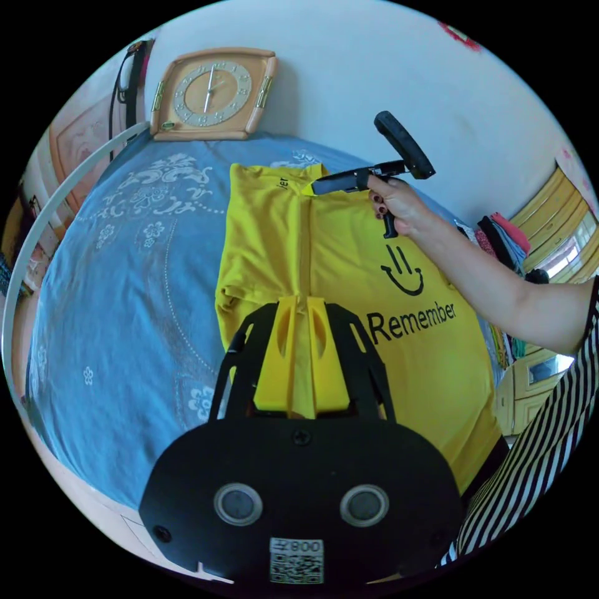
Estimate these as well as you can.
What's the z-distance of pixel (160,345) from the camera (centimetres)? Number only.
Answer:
21.9
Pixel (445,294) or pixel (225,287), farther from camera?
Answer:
pixel (445,294)
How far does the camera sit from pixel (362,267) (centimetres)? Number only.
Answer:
41.0
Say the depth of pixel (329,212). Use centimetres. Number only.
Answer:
46.2
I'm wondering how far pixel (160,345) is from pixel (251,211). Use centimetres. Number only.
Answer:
31.9
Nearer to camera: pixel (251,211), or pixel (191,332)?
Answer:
pixel (191,332)
